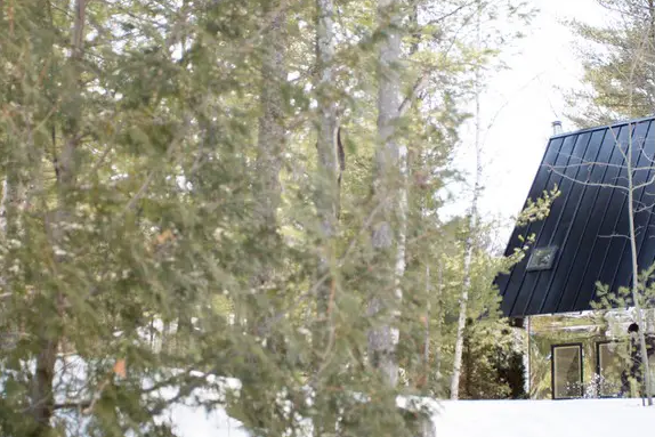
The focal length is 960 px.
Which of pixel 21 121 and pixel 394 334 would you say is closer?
pixel 21 121

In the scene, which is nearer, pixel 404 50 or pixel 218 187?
pixel 218 187

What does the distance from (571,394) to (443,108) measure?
13.4m

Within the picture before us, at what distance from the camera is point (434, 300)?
3083mm

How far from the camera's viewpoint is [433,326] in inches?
153

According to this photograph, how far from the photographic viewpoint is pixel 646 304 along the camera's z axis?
44.9ft

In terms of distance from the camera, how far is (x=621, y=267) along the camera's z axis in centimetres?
1576

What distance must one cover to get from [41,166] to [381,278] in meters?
1.09

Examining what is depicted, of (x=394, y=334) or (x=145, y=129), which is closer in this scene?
(x=145, y=129)

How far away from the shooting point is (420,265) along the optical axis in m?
3.07

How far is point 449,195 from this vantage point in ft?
20.0

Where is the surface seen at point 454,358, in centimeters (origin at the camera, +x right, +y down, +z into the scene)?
(208, 229, 1557)

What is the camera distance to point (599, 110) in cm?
2548

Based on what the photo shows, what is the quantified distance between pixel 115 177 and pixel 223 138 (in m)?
0.35

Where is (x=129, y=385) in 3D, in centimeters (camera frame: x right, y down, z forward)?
(-54, 46, 262)

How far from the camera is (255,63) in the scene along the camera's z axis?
309 cm

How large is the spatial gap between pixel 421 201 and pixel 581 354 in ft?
44.9

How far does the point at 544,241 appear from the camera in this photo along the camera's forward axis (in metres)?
17.1

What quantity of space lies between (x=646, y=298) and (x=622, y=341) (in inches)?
28.8

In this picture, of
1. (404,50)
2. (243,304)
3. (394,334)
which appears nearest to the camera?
(243,304)

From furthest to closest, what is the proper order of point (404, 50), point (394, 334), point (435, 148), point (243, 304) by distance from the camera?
point (404, 50) > point (394, 334) > point (435, 148) > point (243, 304)

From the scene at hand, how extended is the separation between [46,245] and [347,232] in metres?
0.94

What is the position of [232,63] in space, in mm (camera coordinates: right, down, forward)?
(-299, -487, 3025)
